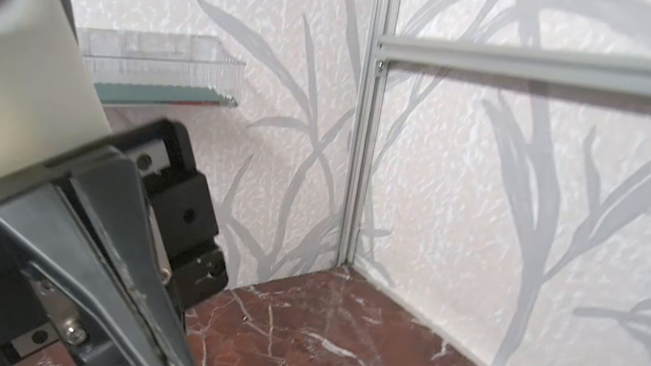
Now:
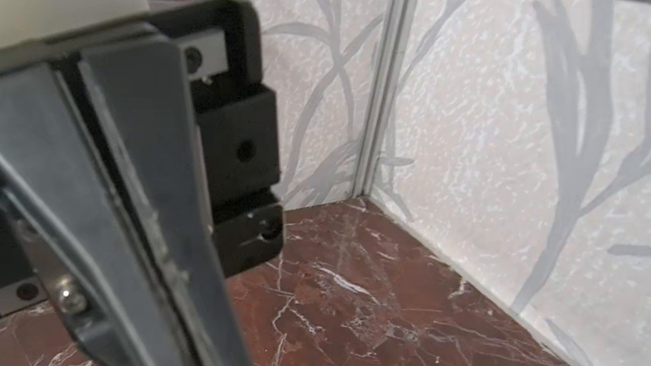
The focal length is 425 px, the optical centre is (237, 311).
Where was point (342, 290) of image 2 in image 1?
[330, 355]
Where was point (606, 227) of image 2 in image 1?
[568, 291]
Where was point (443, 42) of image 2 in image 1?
[409, 131]
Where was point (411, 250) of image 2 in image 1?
[394, 315]
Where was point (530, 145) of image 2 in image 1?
[493, 219]
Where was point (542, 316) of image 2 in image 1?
out of view
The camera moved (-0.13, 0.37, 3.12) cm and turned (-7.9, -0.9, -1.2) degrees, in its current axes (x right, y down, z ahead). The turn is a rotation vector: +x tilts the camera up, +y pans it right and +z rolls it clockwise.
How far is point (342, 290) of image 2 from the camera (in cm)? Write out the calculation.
Same point in image 1: (330, 355)
Lens distortion: small
Corrected for the turn = (330, 355) rotated by (7.9, 0.9, 1.2) degrees = (336, 298)
Parallax in y = 298 - 290 = 8 px, too small to triangulate
Depth ≈ 64.3 cm
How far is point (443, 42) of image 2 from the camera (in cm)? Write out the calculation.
Same point in image 1: (409, 131)
Lens distortion: small, but non-square pixels can throw off triangulation
Depth ≈ 66.7 cm
